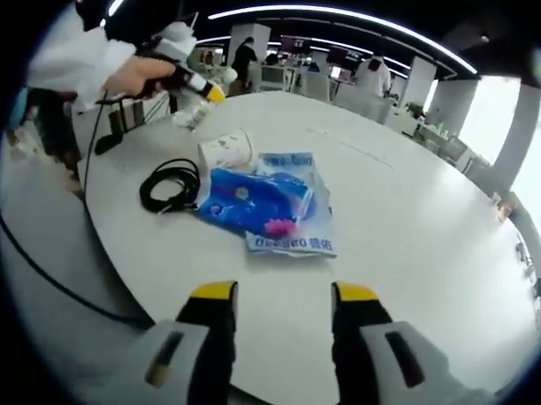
Can you tell me which is farther away, pixel column 409, row 209 or pixel column 415, row 249?
Pixel column 409, row 209
which one closer to camera, pixel column 265, row 106 or pixel column 222, row 290?
Pixel column 222, row 290
Estimate depth: pixel column 166, row 252. (in cm)
Approximately 19.2cm
pixel column 272, row 128 vs pixel column 292, row 75, which is further away
Pixel column 292, row 75
